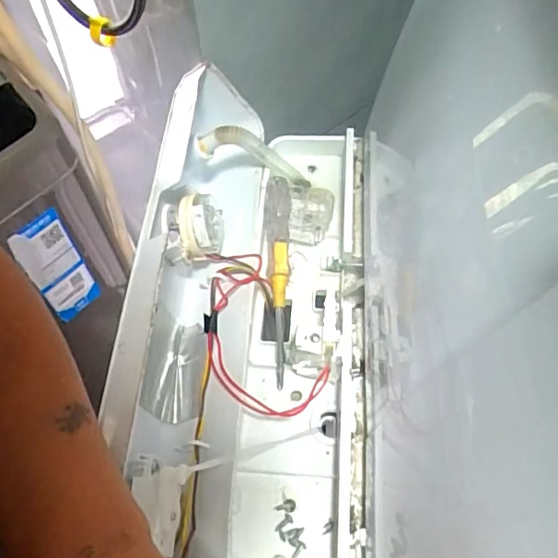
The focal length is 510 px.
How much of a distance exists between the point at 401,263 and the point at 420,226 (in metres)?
0.045

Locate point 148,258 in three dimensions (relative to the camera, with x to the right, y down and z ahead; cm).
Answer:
(-9.9, -1.6, 39.0)

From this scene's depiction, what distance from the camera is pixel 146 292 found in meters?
0.368

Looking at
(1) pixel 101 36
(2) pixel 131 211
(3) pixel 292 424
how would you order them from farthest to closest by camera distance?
(2) pixel 131 211 → (1) pixel 101 36 → (3) pixel 292 424

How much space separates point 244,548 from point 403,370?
175mm

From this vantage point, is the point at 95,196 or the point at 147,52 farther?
the point at 147,52

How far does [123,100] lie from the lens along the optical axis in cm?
142.4

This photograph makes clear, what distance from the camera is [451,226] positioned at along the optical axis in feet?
1.554

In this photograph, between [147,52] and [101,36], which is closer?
[101,36]

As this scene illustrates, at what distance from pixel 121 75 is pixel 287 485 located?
1.148 m

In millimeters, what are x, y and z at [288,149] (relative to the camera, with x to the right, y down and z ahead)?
(10, -133, 527)

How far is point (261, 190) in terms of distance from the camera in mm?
495

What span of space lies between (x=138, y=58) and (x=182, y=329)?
0.831 metres

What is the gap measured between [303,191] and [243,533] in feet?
0.999

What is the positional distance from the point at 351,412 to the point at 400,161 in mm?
245

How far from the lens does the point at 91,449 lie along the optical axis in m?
0.258

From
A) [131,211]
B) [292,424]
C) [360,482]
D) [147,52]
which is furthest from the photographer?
[131,211]

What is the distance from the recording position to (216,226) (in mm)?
462

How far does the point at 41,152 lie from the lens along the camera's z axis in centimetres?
51.5

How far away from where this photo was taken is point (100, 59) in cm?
123.6

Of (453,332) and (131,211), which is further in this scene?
(131,211)

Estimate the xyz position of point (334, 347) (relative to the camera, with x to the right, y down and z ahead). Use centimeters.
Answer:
(4.2, 5.2, 38.9)

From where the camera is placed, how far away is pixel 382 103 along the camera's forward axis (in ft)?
1.522
